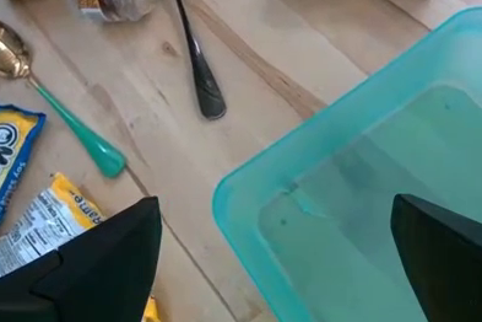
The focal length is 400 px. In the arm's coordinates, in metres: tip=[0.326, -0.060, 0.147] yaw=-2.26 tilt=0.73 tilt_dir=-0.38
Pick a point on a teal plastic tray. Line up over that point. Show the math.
Teal plastic tray: at (448, 116)
Going straight down, the gripper lands at: (330, 255)
Offset right in the image: about 0.082 m
Offset up in the image: about 0.088 m
Image right, in the arm's axes = (cos(yaw), sin(yaw)) = (cos(-2.26), sin(-2.26)) = (-0.636, -0.772)
Image up, in the arm's axes = (-sin(yaw), cos(yaw)) = (0.772, -0.636)
Move = offset right * image right + offset up * image up = 0.082 * (-0.636, -0.772) + 0.088 * (0.772, -0.636) = (0.016, -0.119) m
New position = tip + move = (0.326, -0.060) + (0.016, -0.119) = (0.342, -0.179) m
Length of the move = sqrt(0.016^2 + (-0.119)^2) = 0.120 m
Lined up to begin with (within 0.02 m)? 0.120 >= 0.02, so no
